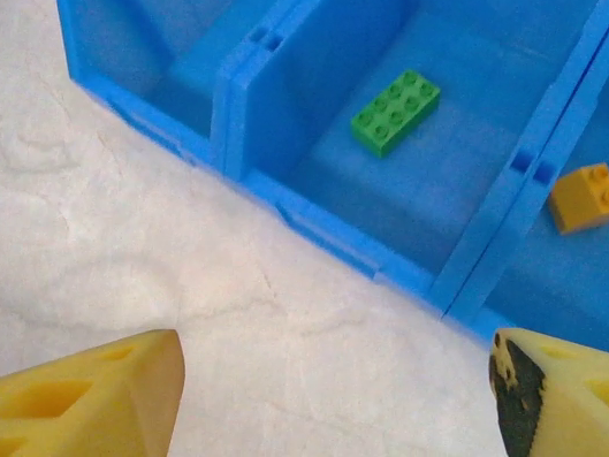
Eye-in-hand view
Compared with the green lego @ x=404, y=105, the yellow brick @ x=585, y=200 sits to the right in the photo.
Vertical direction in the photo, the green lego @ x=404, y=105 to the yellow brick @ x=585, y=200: down.
